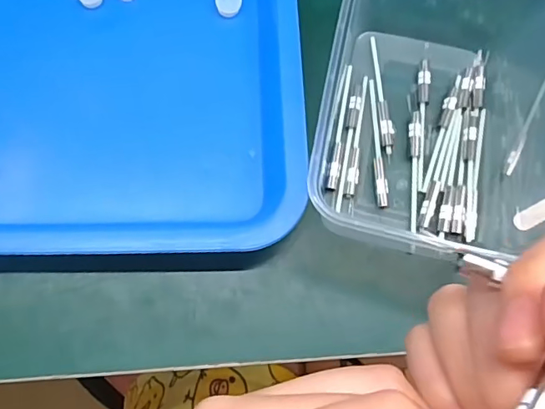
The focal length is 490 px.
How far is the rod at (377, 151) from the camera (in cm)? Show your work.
Edge pixels: (372, 80), (383, 208)
True size ~ 7.4 cm
Apparent size = sqrt((383 - 372)**2 + (208 - 80)**2) = 128 px
Depth = focal length * true size / apparent size = 490 * 7.4 / 128 = 28.3 cm
